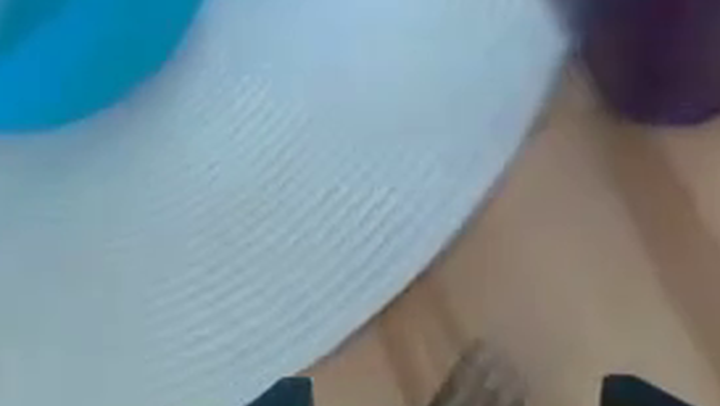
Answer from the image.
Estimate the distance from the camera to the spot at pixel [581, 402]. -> approximately 22.2 centimetres
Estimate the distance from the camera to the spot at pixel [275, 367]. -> approximately 26.1 centimetres
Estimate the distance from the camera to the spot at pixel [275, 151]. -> approximately 29.8 centimetres
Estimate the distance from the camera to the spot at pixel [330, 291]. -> approximately 26.5 centimetres
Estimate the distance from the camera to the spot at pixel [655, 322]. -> approximately 22.3 centimetres
